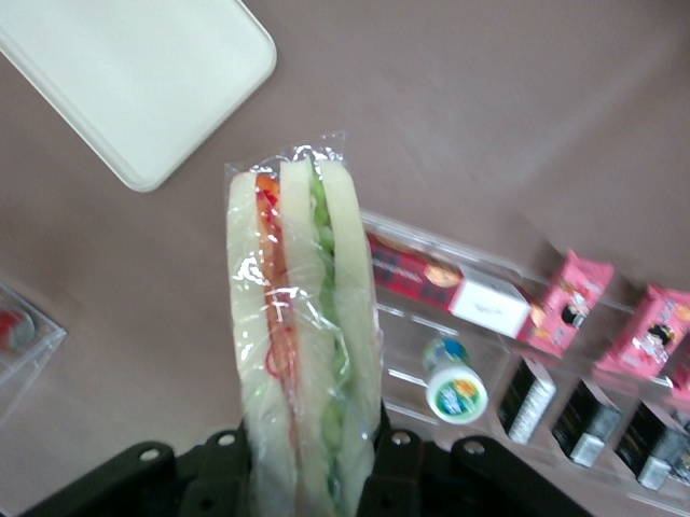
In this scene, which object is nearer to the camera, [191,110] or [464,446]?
[464,446]

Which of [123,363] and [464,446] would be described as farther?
[123,363]

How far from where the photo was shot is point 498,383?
20.71 inches

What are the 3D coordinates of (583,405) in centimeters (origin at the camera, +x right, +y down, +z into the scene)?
(24.9, 15.6, 43.9)

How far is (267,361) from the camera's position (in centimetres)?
12.5

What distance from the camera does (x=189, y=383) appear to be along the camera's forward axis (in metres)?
0.60

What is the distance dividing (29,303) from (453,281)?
0.60m

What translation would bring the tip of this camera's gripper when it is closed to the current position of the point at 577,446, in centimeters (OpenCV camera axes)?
(24.7, 14.3, 27.4)

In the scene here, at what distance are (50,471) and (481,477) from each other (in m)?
0.81

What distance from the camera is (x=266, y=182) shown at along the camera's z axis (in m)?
0.15

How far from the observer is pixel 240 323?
0.429 ft

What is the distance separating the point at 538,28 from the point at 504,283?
30.0cm

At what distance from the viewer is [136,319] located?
0.59 meters

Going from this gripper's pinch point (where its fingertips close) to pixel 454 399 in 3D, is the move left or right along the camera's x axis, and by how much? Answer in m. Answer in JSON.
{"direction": "right", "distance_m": 0.109}

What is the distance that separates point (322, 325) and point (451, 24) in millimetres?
480

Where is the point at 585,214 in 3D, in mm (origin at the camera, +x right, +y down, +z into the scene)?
(295, -55, 516)

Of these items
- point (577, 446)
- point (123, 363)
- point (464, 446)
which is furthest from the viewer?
point (123, 363)

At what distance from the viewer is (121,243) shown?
0.57 meters

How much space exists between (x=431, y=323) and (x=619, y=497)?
0.39m

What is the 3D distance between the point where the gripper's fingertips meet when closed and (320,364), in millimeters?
39

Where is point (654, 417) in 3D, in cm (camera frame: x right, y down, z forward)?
(32.4, 16.9, 43.7)

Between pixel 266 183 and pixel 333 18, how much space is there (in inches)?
16.72

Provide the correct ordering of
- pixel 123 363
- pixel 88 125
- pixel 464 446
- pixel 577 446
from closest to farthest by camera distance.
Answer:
pixel 464 446
pixel 577 446
pixel 88 125
pixel 123 363

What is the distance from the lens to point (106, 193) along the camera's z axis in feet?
1.82

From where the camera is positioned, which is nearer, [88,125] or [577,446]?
[577,446]

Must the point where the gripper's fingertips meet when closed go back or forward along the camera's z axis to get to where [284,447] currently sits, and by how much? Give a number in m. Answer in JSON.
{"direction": "back", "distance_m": 0.042}

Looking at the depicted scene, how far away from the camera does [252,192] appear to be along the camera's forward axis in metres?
0.15
